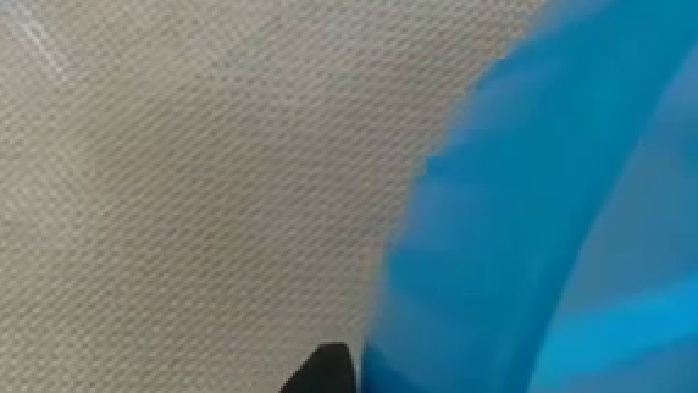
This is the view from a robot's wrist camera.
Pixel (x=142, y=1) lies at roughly 156 millimeters from the camera.
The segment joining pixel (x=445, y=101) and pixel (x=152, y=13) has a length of 63 millimeters.
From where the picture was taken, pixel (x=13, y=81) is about 151 millimeters away.
